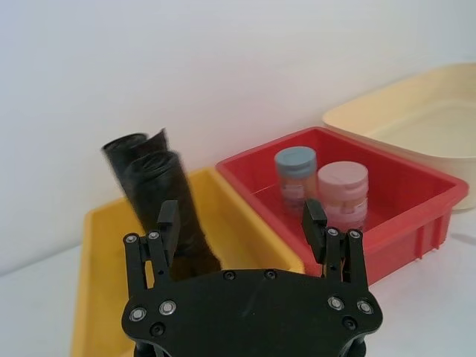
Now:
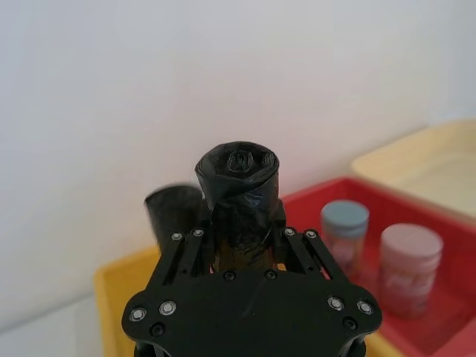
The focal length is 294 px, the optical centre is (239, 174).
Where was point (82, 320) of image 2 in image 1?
[66, 272]
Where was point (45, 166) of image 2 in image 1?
[17, 152]
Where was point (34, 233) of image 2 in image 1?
[20, 207]
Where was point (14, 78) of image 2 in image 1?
out of view
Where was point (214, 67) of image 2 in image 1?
[147, 51]
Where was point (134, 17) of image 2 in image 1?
[65, 18]
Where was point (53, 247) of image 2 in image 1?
[38, 217]
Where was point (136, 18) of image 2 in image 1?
[66, 19]
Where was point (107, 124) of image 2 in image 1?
[61, 113]
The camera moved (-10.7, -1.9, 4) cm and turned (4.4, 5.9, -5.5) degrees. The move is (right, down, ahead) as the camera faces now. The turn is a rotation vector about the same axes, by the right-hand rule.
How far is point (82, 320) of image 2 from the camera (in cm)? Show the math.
Same point in image 1: (66, 272)
Lens distortion: small
Without the rotation = (66, 272) rotated by (-4.4, -5.9, 5.5) degrees = (6, 286)
Shift in x = 6 − 82 = -76 px
Pixels from centre = 6 − 239 = -233 px
Depth = (focal length × move right − pixels from centre × move ahead) / shift = (294 × (-10.7) − (-233) × 4) / (-76) = (-3145.8 − (-932)) / (-76) = -2213.8 / (-76) = 29.1 cm
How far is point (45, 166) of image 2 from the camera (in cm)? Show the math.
Same point in image 1: (17, 152)
Lens distortion: small
Without the rotation = (17, 152) rotated by (-4.4, -5.9, 5.5) degrees = (-31, 149)
Shift in x = -31 − 45 = -76 px
Pixels from centre = -31 − 239 = -270 px
Depth = (focal length × move right − pixels from centre × move ahead) / shift = (294 × (-10.7) − (-270) × 4) / (-76) = (-3145.8 − (-1080)) / (-76) = -2065.8 / (-76) = 27.2 cm
